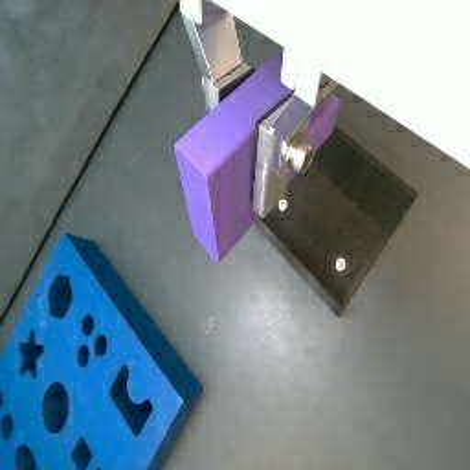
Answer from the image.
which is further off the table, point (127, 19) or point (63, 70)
Point (63, 70).
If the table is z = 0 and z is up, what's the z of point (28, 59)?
Approximately 9.1 cm.
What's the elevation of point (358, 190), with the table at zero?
Approximately 1.7 cm.
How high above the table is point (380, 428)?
Approximately 0.0 cm.
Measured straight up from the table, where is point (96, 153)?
Approximately 0.0 cm.
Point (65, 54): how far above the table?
Approximately 6.9 cm.
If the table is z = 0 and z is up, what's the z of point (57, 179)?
Approximately 2.2 cm.
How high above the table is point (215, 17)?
Approximately 21.4 cm.
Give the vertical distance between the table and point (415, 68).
Approximately 24.9 cm.
